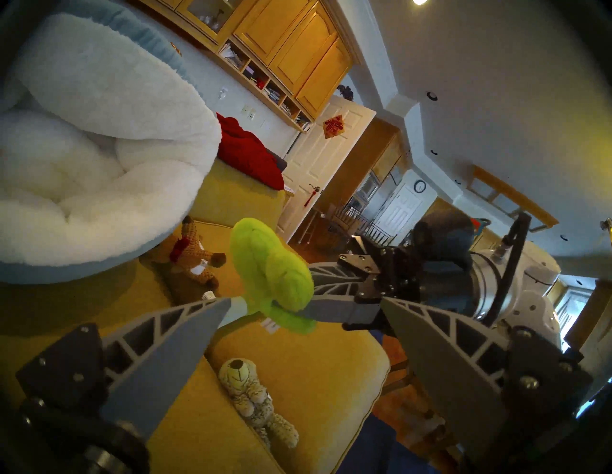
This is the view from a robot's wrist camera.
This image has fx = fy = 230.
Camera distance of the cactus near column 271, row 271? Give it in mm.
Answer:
141 millimetres
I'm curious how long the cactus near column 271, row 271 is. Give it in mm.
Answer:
85 millimetres
